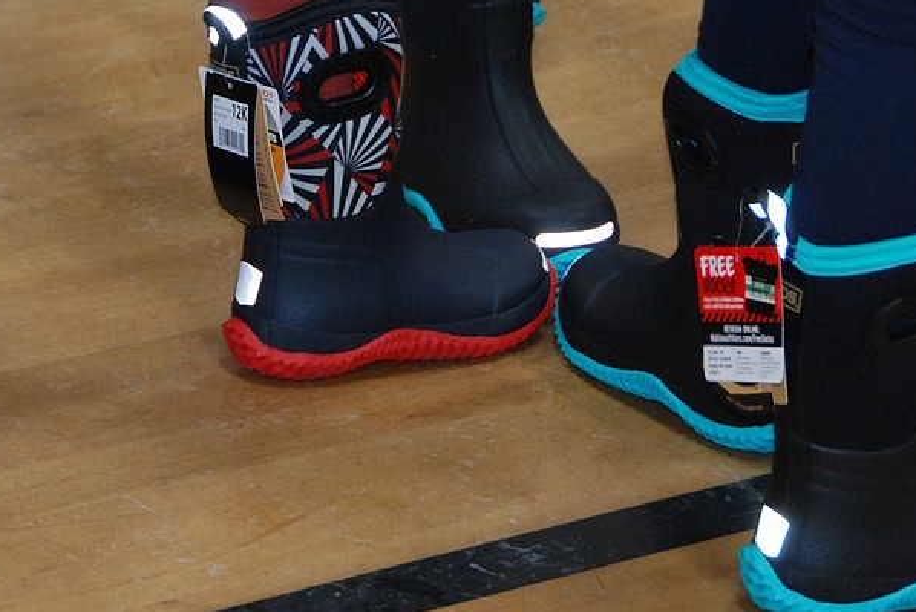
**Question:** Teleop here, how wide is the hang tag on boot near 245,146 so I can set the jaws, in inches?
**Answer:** around 1.8 in

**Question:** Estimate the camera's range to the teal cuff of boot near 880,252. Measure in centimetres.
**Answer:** around 177.5 cm

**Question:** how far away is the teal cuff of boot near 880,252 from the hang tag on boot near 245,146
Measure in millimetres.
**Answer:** around 422 mm

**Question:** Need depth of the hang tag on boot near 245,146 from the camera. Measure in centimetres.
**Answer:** around 200.1 cm

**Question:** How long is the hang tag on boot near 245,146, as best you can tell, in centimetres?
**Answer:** around 9.4 cm

